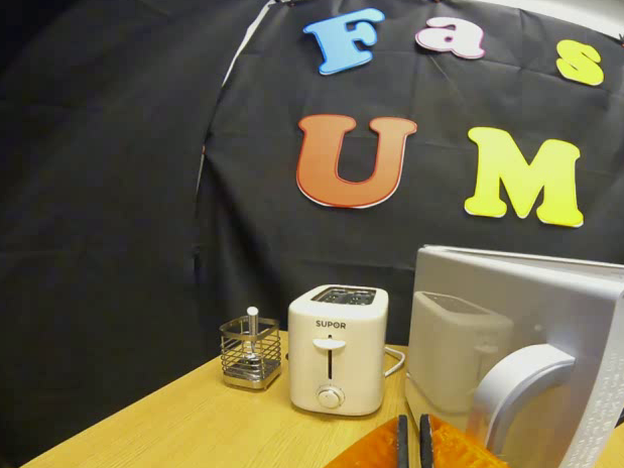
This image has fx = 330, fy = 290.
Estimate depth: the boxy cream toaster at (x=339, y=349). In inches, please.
13.2 inches
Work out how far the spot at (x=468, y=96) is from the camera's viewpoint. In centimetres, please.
76.3 centimetres
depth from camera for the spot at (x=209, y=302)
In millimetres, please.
817 millimetres
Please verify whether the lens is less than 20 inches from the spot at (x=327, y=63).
nope
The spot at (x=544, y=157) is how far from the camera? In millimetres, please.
677 millimetres
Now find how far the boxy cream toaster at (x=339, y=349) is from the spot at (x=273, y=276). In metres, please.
0.486 metres
